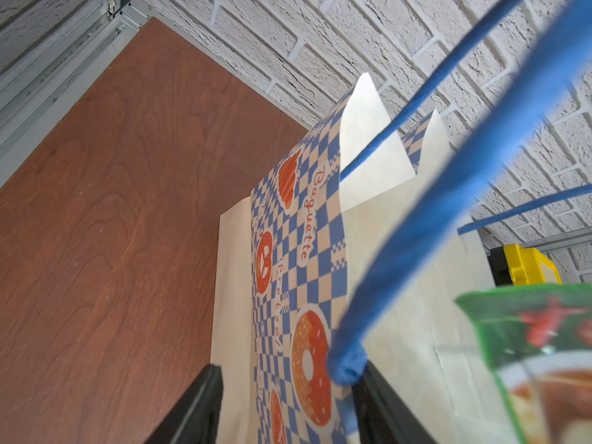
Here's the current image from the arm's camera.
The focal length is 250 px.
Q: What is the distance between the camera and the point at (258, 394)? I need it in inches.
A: ~7.6 in.
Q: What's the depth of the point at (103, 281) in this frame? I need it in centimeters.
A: ~26.0 cm.
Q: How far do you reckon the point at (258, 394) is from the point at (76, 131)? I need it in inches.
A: ~13.6 in.
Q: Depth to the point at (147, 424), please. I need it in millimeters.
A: ~241 mm.
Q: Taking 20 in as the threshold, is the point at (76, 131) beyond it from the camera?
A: Nope.
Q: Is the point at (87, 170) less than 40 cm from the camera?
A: Yep.
